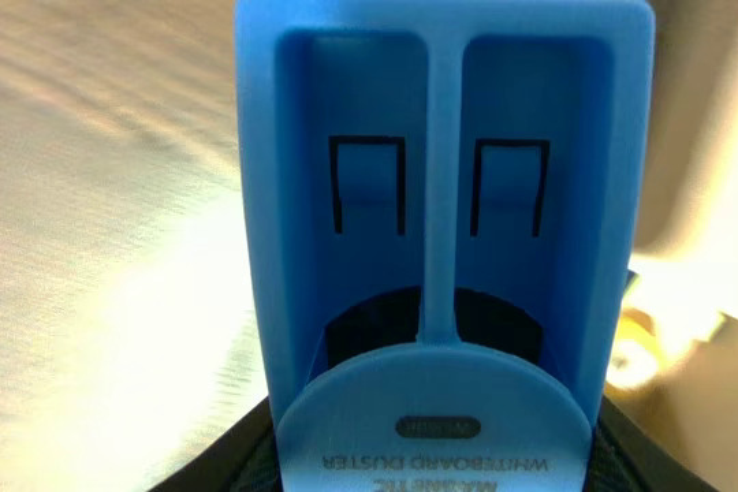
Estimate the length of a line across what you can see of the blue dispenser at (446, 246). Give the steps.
Actual size ≈ 5.3 cm
Opposite edges: (249, 246), (630, 246)
Apparent size = 630 - 249 = 381 px
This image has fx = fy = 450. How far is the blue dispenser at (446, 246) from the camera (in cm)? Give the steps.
Depth = focal length · actual size / apparent size = 450 · 5.3 / 381 = 6.3 cm
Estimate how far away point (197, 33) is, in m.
0.206
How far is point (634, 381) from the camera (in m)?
0.330
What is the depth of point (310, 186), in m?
0.070
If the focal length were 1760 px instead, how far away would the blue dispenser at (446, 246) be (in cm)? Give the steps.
Depth = focal length · actual size / apparent size = 1760 · 5.3 / 381 = 24.5 cm
